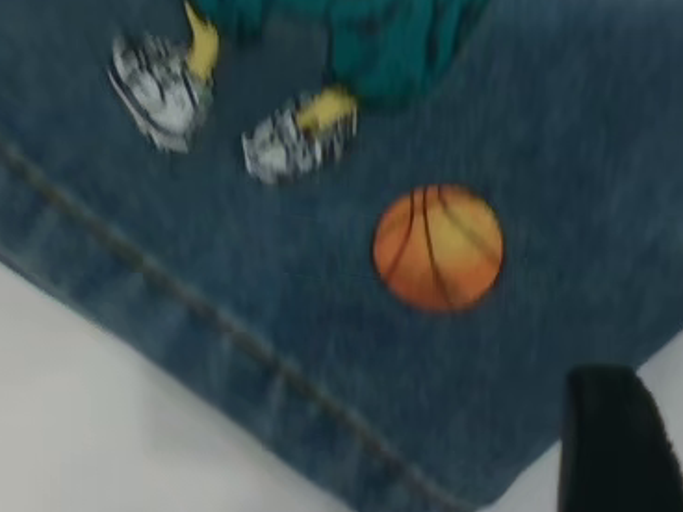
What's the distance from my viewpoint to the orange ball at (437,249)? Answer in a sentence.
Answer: Relative to the camera, the orange ball at (437,249) sits at a depth of 246 mm.
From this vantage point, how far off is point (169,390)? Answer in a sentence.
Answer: Point (169,390) has a depth from the camera of 253 mm.
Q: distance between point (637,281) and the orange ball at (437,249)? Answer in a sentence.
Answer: Point (637,281) and the orange ball at (437,249) sit about 44 mm from each other.
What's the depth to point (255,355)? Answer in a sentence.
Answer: From the viewpoint of this photo, point (255,355) is 249 mm away.
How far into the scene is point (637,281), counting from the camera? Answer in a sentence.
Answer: The depth of point (637,281) is 247 mm.
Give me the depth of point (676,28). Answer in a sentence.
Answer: The z-distance from the camera to point (676,28) is 236 mm.
